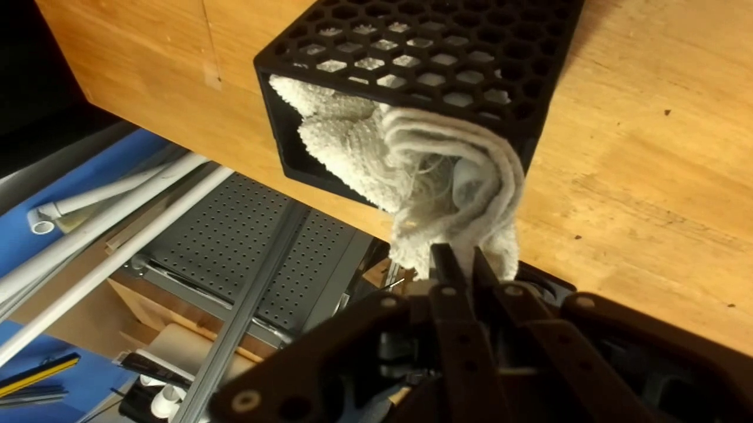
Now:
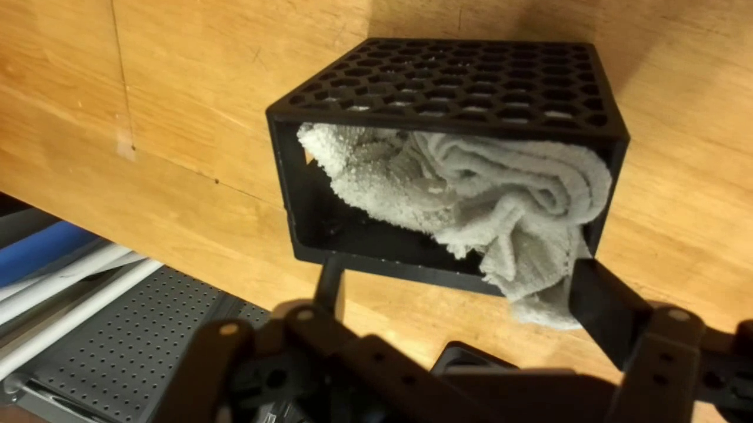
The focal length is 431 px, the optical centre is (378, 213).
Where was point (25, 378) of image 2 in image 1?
[146, 258]
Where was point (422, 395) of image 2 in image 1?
on the gripper
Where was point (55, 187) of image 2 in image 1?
[154, 110]
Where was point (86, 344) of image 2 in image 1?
[188, 231]
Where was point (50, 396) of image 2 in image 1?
[165, 272]
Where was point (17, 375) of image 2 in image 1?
[140, 255]
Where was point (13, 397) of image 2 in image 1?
[139, 272]
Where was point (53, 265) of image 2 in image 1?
[151, 161]
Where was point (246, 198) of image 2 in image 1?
hidden
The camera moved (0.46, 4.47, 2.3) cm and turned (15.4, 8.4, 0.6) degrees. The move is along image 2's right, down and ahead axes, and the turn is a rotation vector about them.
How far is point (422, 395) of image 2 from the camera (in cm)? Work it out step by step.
Same point in image 1: it moves with the camera, so can't triangulate
Estimated depth ~ 7.9 cm
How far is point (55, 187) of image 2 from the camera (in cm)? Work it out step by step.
Same point in image 1: (154, 110)
Lens distortion: small
Corrected for the turn = (154, 110) rotated by (-15.4, -8.4, -0.6) degrees = (74, 227)
Disparity in y = 227 - 187 = 40 px
Pixels from centre = 227 - 213 = 14 px
Depth = (focal length * move down - pixels from centre * move ahead) / disparity = (431 * 4.47 - 14 * 2.3) / 40 = (1926.57 - 32.2) / 40 = 1894.37 / 40 = 47.4 cm
